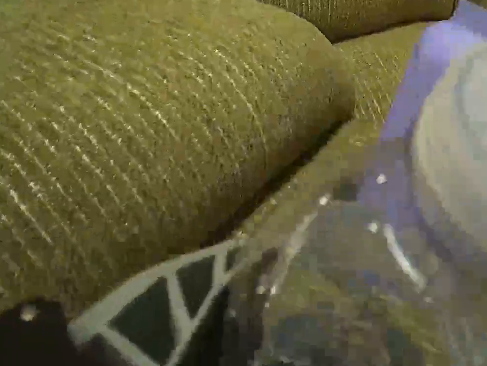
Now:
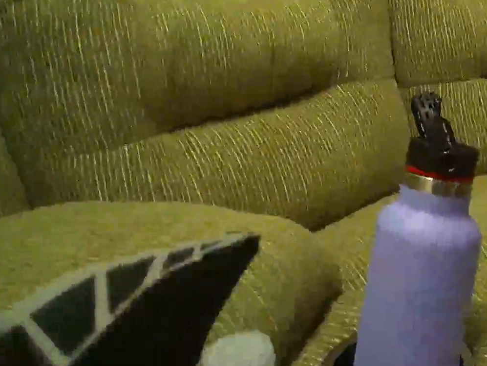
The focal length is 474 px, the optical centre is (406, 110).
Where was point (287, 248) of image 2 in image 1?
[296, 54]
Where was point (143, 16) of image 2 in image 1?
out of view
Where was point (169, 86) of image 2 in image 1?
out of view
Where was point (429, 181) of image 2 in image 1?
out of view
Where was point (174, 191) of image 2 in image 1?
out of view
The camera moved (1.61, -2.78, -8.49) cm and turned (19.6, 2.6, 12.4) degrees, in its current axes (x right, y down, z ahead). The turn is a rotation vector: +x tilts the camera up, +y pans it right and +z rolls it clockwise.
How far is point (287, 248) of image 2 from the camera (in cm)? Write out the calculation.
In image 1: (296, 54)
Lens distortion: small
Without the rotation = (296, 54) rotated by (-19.6, -2.6, -12.4) degrees = (278, 246)
Parallax in x = 278 - 287 = -9 px, too small to triangulate
Depth ≈ 37.1 cm
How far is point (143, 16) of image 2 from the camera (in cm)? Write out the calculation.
In image 1: out of view, so can't triangulate
Depth ≈ 61.3 cm
